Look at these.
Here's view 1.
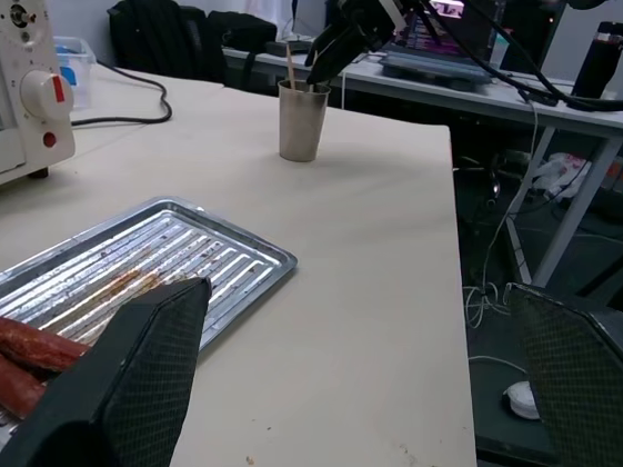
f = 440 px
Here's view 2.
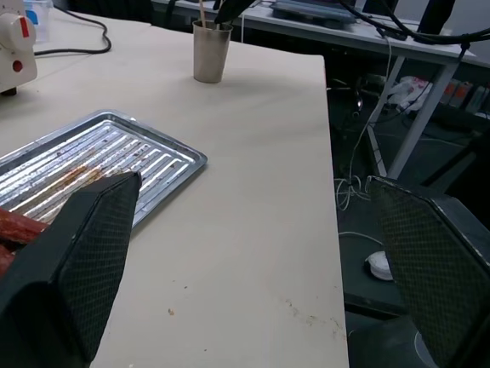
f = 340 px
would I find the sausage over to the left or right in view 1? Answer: left
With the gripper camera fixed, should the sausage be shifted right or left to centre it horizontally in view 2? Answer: right
